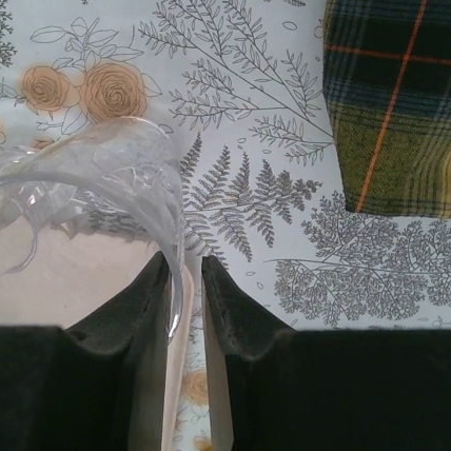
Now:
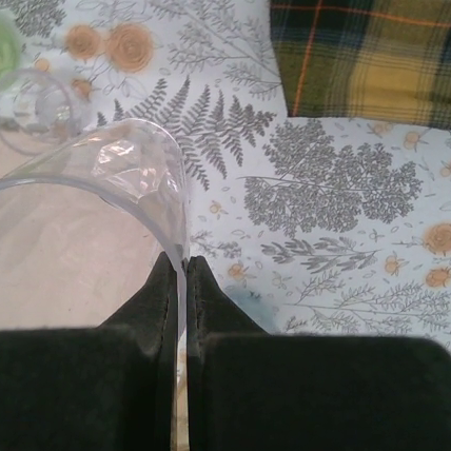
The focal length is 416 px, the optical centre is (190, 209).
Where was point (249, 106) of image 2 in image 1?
[284, 174]
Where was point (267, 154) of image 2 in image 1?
[306, 232]
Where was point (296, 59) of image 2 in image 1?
[366, 134]
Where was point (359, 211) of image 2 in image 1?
[423, 296]
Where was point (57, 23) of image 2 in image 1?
[5, 63]
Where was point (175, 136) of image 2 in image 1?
[182, 212]
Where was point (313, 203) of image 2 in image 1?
[364, 289]
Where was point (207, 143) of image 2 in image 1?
[226, 220]
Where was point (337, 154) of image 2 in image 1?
[401, 231]
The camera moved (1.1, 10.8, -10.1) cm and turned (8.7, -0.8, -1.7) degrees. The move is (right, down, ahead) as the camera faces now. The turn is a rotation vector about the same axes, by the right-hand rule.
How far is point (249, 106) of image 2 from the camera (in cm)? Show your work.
Match in image 1: (284, 174)
Lens distortion: small
Corrected for the turn = (284, 174) rotated by (-8.7, 0.8, 1.7) degrees = (290, 240)
Shift in y = 240 - 106 = 134 px
Pixels from centre = 240 - 209 = 31 px
Depth = (focal length · move down - pixels from centre · move ahead) / shift = (416 · 10.8 - 31 · (-10.1)) / 134 = (4492.8 - (-313.1)) / 134 = 4805.9 / 134 = 35.9 cm
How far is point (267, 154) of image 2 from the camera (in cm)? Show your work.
Match in image 1: (306, 232)
Lens distortion: small
Corrected for the turn = (306, 232) rotated by (-8.7, 0.8, 1.7) degrees = (313, 300)
Shift in y = 300 - 154 = 146 px
Pixels from centre = 300 - 209 = 91 px
Depth = (focal length · move down - pixels from centre · move ahead) / shift = (416 · 10.8 - 91 · (-10.1)) / 146 = (4492.8 - (-919.1)) / 146 = 5411.9 / 146 = 37.1 cm
